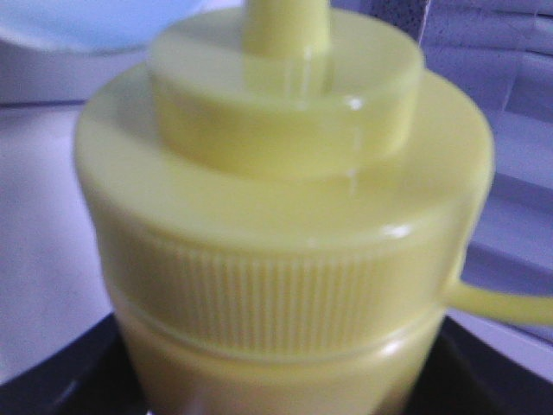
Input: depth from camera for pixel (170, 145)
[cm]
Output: 5.9 centimeters
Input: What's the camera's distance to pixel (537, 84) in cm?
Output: 79.2 centimeters
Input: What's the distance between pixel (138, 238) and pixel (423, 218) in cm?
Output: 3.5 centimeters
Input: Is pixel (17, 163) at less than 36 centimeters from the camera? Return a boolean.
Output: true
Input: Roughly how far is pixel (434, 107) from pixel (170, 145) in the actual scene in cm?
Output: 4.2 centimeters
